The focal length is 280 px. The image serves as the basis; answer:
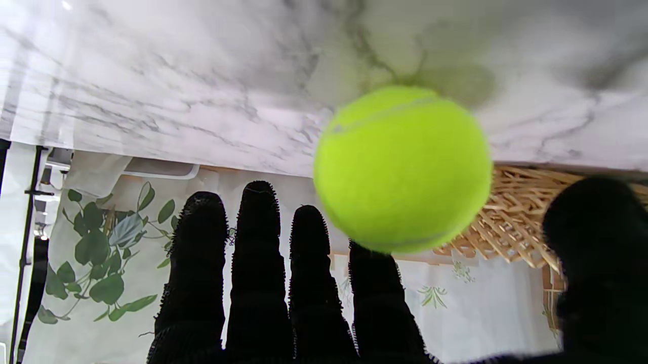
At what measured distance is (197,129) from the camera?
20.7cm

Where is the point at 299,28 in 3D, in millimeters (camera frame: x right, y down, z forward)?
(-5, -43, 76)

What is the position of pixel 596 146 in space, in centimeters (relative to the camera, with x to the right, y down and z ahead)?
(14.8, -2.1, 14.4)

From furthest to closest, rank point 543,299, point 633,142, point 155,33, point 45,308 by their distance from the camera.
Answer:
point 543,299, point 45,308, point 633,142, point 155,33

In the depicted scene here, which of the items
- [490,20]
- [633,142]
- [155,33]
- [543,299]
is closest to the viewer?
[490,20]

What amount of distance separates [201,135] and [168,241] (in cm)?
50.9

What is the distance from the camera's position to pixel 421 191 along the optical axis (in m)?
0.085

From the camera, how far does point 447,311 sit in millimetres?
686

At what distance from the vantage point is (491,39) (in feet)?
0.236

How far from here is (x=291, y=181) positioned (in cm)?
69.8

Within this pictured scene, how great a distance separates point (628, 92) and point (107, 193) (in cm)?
81.6

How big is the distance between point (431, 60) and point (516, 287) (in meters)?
0.965

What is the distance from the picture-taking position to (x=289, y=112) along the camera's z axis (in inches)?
5.79

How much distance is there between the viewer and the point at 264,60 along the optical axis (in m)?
0.095

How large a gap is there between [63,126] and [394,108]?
30.7cm

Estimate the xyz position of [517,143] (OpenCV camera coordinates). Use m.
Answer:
(0.114, -0.024, 0.156)

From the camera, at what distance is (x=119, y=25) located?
0.084 metres

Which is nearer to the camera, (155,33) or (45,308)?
(155,33)

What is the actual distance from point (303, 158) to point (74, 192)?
658 millimetres

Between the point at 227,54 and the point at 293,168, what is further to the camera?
the point at 293,168

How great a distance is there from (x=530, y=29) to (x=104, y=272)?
2.613 feet

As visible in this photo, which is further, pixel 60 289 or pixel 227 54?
pixel 60 289

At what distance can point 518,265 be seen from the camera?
0.824 m
